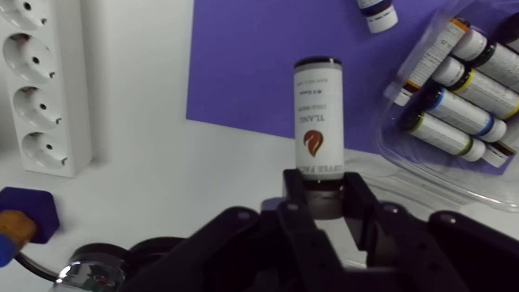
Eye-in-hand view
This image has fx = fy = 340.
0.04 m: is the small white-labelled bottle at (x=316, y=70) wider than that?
no
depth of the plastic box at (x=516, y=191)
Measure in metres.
About 0.360 m.
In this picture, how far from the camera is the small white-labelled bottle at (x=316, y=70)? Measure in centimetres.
About 16.4 cm.
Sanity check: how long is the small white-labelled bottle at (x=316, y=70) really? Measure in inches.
3.1 in or so.
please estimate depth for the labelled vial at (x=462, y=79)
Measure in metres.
I'd say 0.279 m.
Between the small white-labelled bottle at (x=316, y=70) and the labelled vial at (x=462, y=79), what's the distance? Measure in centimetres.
My estimate is 18.1 cm.
